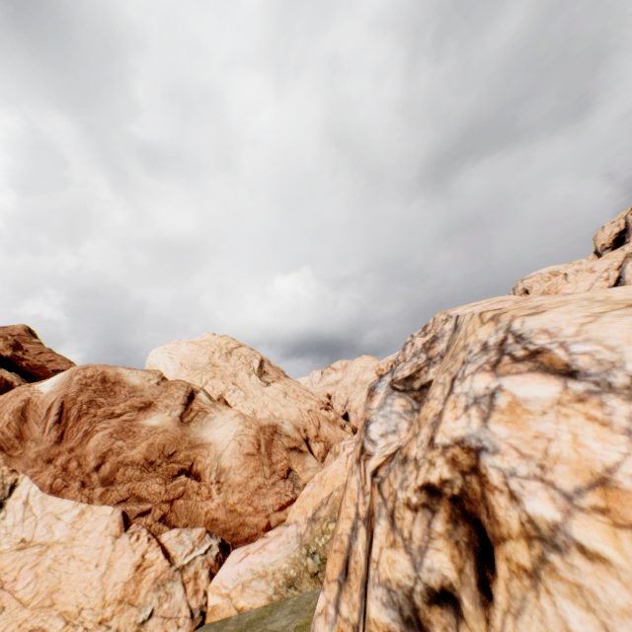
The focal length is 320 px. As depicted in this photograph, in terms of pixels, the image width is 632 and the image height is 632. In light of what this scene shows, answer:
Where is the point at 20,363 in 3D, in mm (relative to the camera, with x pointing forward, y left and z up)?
(32438, 30359, -4916)

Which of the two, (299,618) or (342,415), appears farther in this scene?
(342,415)

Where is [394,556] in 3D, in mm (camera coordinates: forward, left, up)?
(5039, -1252, -3834)

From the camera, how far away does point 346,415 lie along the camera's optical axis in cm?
6500

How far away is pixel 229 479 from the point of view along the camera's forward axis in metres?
18.1

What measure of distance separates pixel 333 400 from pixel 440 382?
2556 inches

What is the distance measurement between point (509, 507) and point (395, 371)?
5.76 meters

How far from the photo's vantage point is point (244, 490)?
59.7ft

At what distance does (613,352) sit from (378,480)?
14.3 ft

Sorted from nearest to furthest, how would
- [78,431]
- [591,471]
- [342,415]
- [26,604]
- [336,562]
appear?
[591,471] → [336,562] → [26,604] → [78,431] → [342,415]

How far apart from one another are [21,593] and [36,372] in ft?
92.9

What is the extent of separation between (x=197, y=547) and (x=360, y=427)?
12871 mm

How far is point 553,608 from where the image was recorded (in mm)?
3264

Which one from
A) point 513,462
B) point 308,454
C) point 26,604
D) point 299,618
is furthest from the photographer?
point 308,454

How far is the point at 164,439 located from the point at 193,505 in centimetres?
394

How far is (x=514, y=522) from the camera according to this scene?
378cm

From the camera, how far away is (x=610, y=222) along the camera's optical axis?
7519 centimetres

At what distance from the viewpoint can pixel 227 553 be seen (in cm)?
1666

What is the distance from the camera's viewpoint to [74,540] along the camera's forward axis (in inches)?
570

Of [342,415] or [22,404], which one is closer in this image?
[22,404]

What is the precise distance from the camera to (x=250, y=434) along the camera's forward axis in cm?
2005

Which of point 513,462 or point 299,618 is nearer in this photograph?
point 513,462

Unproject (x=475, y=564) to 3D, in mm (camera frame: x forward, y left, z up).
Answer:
(4141, -2090, -3254)
